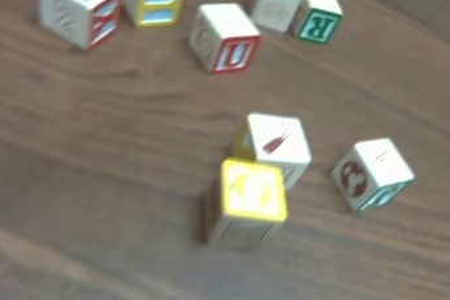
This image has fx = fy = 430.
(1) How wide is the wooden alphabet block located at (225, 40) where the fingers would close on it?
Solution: 4.6 cm
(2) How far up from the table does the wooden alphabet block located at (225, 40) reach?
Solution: 3.1 cm
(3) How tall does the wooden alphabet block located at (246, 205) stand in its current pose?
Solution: 3.1 cm
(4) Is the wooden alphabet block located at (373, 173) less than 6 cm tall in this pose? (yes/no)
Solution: yes
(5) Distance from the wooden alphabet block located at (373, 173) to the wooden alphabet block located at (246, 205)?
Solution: 8.5 cm
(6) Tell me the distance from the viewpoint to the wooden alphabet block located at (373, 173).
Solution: 23.9 cm
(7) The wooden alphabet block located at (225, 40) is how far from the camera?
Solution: 25.7 cm
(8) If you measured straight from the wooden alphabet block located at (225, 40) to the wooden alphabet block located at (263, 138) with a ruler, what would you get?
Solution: 7.9 cm
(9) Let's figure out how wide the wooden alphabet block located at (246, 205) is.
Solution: 3.9 cm
